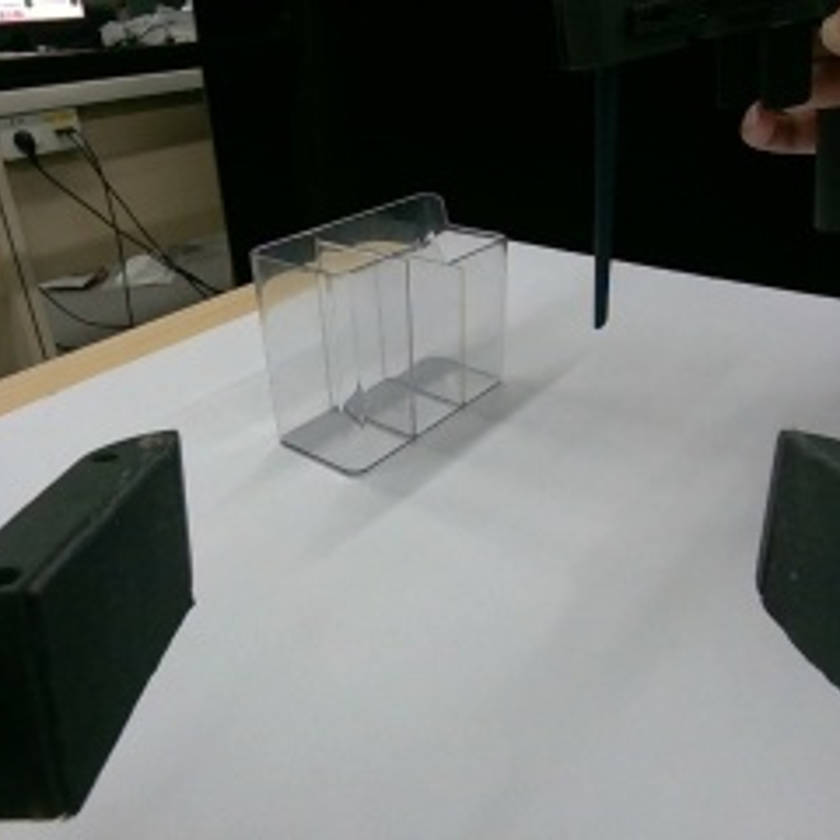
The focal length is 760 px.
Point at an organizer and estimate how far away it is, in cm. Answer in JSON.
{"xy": [376, 285], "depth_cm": 33.2}
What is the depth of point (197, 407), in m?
0.434
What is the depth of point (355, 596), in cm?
29.6
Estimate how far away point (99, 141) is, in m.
1.628
